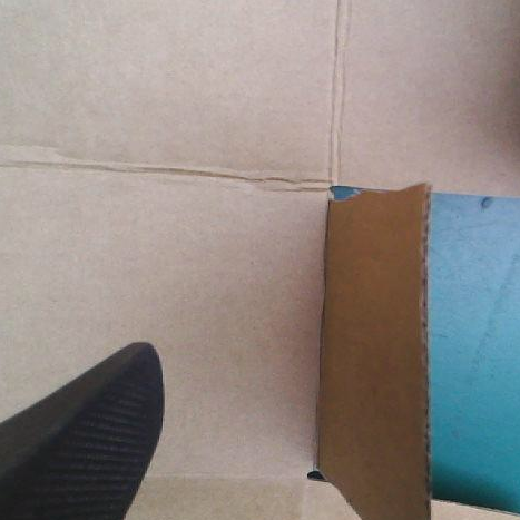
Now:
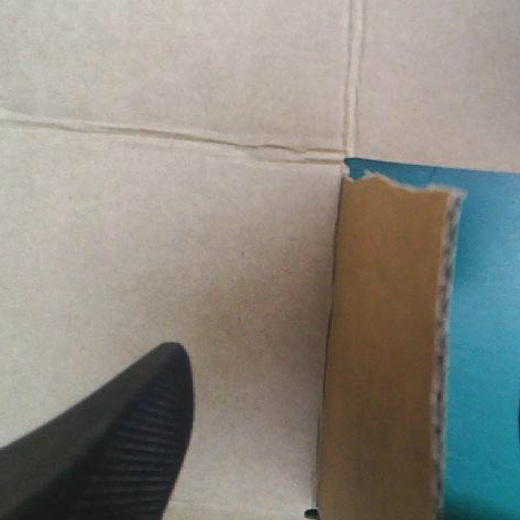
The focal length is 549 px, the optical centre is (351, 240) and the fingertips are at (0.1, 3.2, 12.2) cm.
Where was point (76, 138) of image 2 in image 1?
[118, 177]
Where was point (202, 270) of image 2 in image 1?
[219, 277]
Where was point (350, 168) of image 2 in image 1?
[334, 194]
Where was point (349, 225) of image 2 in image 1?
[337, 234]
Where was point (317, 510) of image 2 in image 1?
[319, 472]
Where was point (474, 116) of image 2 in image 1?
[425, 153]
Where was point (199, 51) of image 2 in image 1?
[219, 109]
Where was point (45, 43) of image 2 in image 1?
[96, 104]
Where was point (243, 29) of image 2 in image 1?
[253, 93]
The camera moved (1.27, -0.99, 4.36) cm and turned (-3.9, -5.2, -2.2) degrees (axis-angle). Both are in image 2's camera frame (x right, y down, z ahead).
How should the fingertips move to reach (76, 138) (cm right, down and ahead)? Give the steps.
In image 1: (118, 177)
Lens distortion: small
With the camera's turn undone = (118, 177) rotated by (3.9, 5.2, 2.2) degrees = (176, 134)
Shift in x = 176 - 76 = 100 px
Pixels from centre = 176 - 351 = -175 px
Depth = (focal length × move right - pixels from centre × move ahead) / shift = (549 × 1.27 - (-175) × 4.36) / 100 = (697.23 - (-763)) / 100 = 1460.23 / 100 = 14.6 cm
Right of the camera = (x - centre x) × depth / focal length = (76 - 351) × 14.6 / 549 = -7.3 cm
Down from the camera = (y - centre y) × depth / focal length = (138 - 240) × 14.6 / 549 = -2.7 cm
Offset = (right, down, depth) - fingertips = (-7.3, -2.7, 14.6) - (0.1, 3.2, 12.2) = (-7.4, -5.9, 2.4) cm
If I closed now, would that point be between the fingertips? no
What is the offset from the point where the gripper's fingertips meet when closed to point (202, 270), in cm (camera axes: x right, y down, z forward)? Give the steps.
In image 1: (219, 277)
Lens distortion: small
With the camera's turn undone = (219, 277) rotated by (3.9, 5.2, 2.2) degrees = (270, 235)
Shift in x = 270 - 202 = 68 px
Pixels from centre = 270 - 351 = -81 px
Depth = (focal length × move right - pixels from centre × move ahead) / shift = (549 × 1.27 - (-81) × 4.36) / 68 = (697.23 - (-353.16)) / 68 = 1050.39 / 68 = 15.4 cm
Right of the camera = (x - centre x) × depth / focal length = (202 - 351) × 15.4 / 549 = -4.2 cm
Down from the camera = (y - centre y) × depth / focal length = (270 - 240) × 15.4 / 549 = 0.8 cm
Offset = (right, down, depth) - fingertips = (-4.2, 0.8, 15.4) - (0.1, 3.2, 12.2) = (-4.3, -2.4, 3.2) cm
If I closed now, would that point be between the fingertips? no
